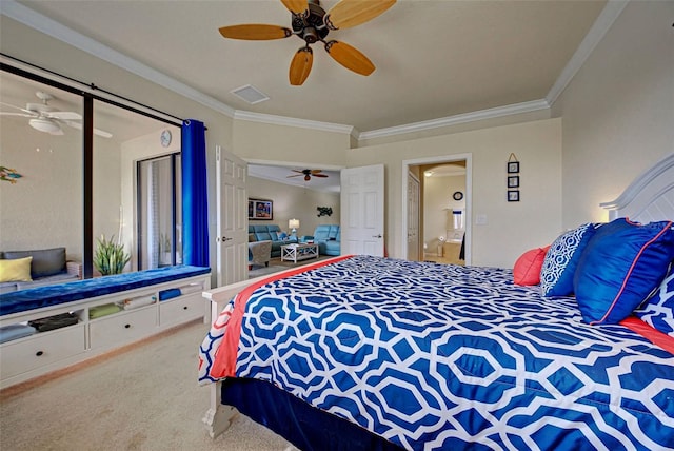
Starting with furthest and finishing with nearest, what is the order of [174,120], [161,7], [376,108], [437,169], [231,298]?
[437,169] → [376,108] → [174,120] → [161,7] → [231,298]

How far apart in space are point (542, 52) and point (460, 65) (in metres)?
0.67

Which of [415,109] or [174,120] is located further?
[415,109]

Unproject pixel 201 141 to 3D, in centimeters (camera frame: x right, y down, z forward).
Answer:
(-161, -100, 305)

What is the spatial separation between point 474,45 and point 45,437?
388cm

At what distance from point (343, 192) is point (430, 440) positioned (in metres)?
3.49

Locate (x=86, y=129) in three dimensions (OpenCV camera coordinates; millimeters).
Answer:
(-2247, -866, 2305)

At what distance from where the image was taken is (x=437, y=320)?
3.19 feet

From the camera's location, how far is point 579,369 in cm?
72

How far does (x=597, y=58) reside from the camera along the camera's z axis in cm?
205

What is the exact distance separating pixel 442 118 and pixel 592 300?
343cm

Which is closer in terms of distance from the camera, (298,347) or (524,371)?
(524,371)

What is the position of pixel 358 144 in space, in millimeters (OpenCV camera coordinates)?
(375, -1401, 4461)

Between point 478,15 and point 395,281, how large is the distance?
6.71ft

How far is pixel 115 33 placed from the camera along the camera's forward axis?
2117 mm

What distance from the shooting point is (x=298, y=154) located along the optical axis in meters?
3.91

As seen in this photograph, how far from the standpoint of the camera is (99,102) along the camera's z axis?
2352 millimetres

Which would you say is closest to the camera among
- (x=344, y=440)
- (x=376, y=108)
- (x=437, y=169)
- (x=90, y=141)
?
(x=344, y=440)

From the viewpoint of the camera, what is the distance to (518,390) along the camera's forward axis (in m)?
0.76

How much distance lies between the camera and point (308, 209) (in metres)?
10.2

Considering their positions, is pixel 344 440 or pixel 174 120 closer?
pixel 344 440

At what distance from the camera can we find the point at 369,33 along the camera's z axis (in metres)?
2.08

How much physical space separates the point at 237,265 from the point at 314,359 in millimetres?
2598
